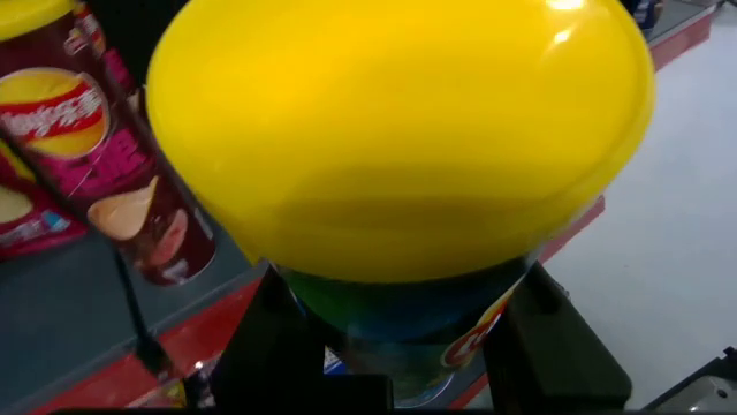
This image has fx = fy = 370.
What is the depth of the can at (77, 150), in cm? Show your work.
Physical size: about 6.2 cm
Opposite edges: (42, 172), (136, 115)
Apparent size = sqrt((136 - 42)^2 + (172 - 115)^2) = 110 px
Distance = focal length * physical size / apparent size = 370 * 6.2 / 110 = 20.9 cm
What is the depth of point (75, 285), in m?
0.315
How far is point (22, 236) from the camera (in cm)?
33.2
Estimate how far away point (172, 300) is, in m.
0.293
